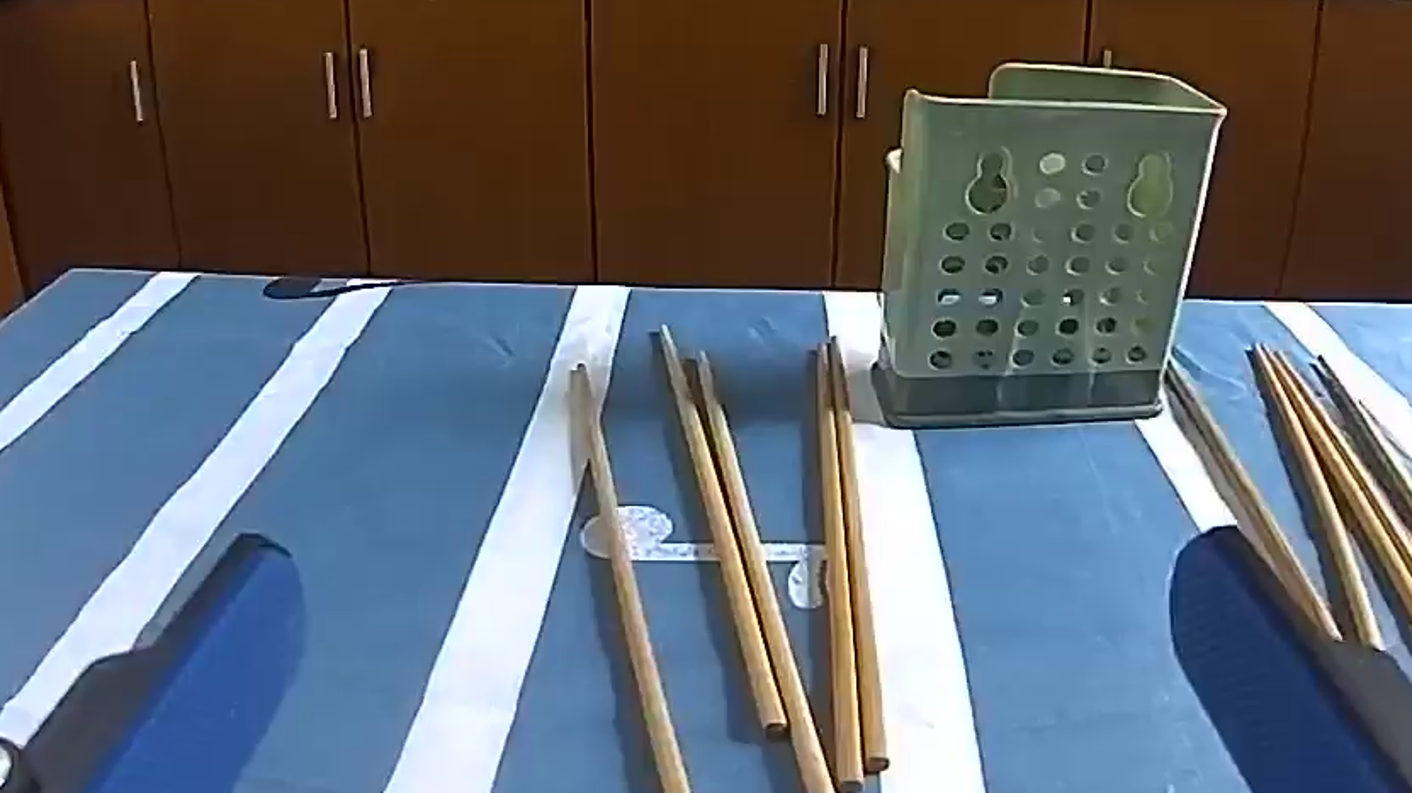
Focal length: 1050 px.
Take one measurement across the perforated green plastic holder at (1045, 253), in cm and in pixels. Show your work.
Actual size ≈ 16.0 cm
Edges: (1035, 421), (1064, 64)
Apparent size = √((1064 − 1035)² + (421 − 64)²) = 358 px
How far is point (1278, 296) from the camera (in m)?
1.696
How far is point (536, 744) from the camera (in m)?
0.268
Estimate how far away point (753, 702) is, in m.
0.284
